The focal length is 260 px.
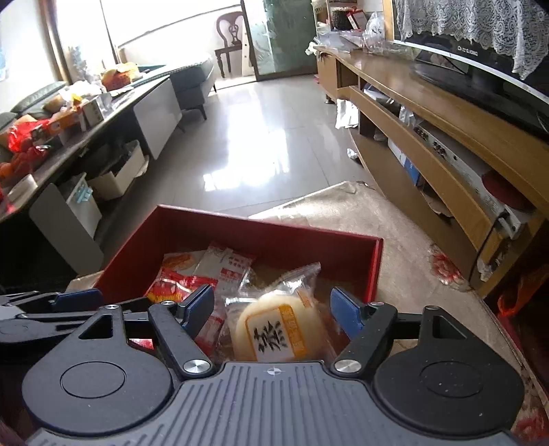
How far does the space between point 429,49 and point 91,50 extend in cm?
335.5

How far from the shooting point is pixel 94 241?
2.068 ft

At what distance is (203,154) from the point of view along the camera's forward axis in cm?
120.0

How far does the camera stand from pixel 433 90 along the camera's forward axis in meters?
0.417

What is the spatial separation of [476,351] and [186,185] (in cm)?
108.5

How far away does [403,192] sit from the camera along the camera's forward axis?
0.591m

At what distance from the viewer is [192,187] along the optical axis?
0.996 meters

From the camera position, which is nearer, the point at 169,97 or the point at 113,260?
the point at 113,260

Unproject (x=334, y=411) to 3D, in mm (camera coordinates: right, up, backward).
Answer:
(12, -36, -42)

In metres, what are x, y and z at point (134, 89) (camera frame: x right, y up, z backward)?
(-0.805, 0.817, -1.141)

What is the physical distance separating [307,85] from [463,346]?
2.210m

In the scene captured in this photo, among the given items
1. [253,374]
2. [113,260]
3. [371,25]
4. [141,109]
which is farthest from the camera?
[141,109]

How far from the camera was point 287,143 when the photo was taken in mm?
1136

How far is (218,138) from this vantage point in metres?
1.301

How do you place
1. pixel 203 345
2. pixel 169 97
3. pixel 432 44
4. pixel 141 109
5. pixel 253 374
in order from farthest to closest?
pixel 169 97, pixel 141 109, pixel 432 44, pixel 203 345, pixel 253 374

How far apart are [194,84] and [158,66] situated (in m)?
1.013

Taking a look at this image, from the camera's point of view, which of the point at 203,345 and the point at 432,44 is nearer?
the point at 203,345

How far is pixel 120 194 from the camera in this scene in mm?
774

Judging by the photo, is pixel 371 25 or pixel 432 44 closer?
pixel 432 44

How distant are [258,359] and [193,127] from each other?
1653mm

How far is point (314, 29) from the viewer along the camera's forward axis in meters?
1.956

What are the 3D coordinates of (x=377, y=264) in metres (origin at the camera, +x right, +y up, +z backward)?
(0.088, -0.028, -0.205)

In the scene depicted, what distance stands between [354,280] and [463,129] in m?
0.275
